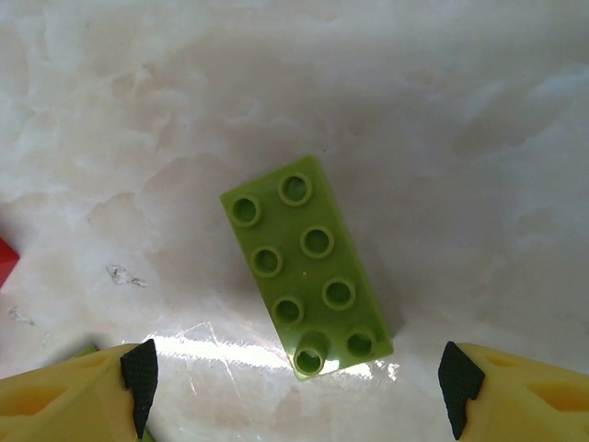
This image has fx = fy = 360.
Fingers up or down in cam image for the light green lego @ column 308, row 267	up
